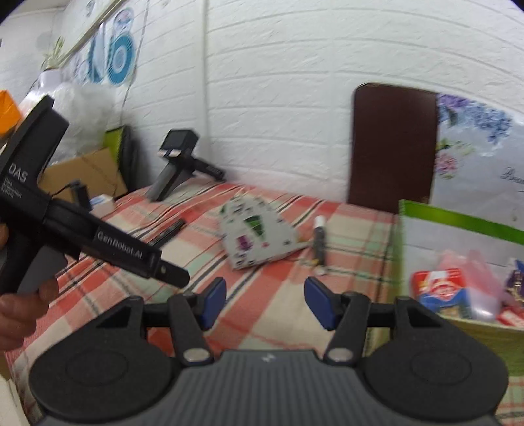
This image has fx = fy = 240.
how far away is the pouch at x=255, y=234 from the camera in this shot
0.307 m.
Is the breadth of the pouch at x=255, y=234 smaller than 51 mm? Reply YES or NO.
NO.
